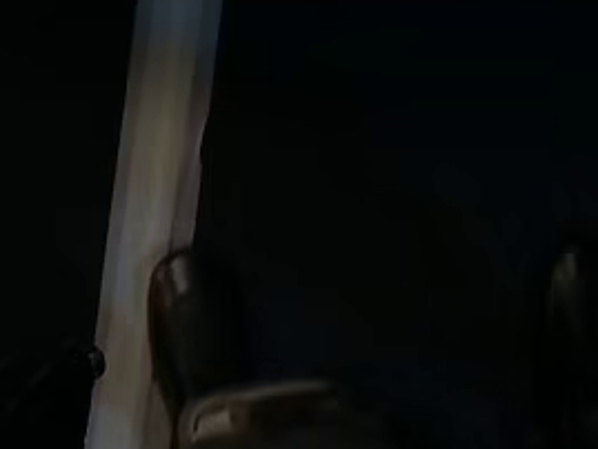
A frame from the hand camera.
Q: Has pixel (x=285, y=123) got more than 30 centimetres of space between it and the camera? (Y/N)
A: Y.
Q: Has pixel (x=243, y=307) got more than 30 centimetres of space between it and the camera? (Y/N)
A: Y.
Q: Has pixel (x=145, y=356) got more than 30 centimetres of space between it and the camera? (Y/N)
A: Y.
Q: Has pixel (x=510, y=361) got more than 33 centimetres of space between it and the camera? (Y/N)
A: Y.
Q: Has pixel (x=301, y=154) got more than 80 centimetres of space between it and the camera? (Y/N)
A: N.
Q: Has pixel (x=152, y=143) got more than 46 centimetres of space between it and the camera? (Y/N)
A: Y.
